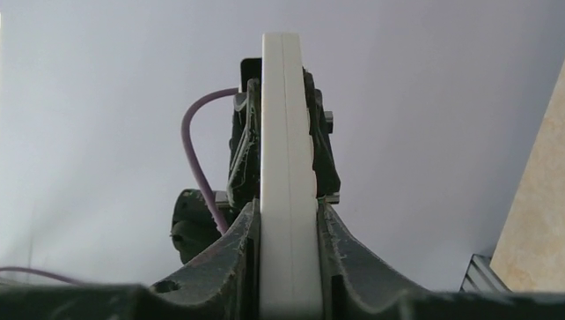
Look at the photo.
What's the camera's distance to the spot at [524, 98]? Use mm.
616 mm
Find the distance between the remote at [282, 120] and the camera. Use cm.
16.0 cm
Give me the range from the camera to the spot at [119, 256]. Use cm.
76.5 cm
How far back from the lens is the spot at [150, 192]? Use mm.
724 mm
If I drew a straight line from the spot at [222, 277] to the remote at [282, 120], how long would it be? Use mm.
91 mm
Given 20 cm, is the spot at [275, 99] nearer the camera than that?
Yes
